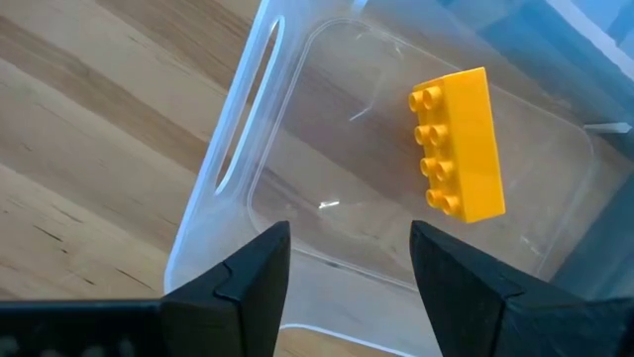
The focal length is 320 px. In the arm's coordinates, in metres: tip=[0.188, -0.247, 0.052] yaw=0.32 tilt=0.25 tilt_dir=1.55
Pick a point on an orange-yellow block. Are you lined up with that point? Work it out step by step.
Orange-yellow block: pixel (450, 103)
Going straight down, the gripper lands at: (332, 200)
Offset right in the picture: about 0.045 m
Offset up in the picture: about 0.046 m
Picture right, in the arm's axes = (cos(yaw), sin(yaw)) = (cos(0.32), sin(0.32)) = (0.949, 0.315)
Picture up, in the arm's axes = (-sin(yaw), cos(yaw)) = (-0.315, 0.949)
Move = offset right * picture right + offset up * picture up = 0.045 * (0.949, 0.315) + 0.046 * (-0.315, 0.949) = (0.028, 0.058) m
Goal = tip + move = (0.188, -0.247) + (0.028, 0.058) = (0.216, -0.189) m
Distance to move = sqrt(0.028^2 + 0.058^2) = 0.064 m
Lined up (within 0.02 m)? 0.064 >= 0.02, so no
